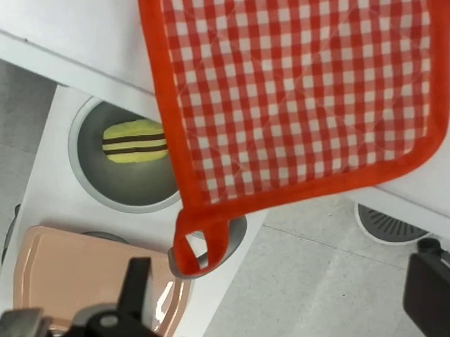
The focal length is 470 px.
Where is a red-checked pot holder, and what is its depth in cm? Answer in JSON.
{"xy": [301, 78], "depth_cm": 17.2}
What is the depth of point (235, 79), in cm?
16.7
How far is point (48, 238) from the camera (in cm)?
58.9
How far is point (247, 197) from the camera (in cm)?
18.3
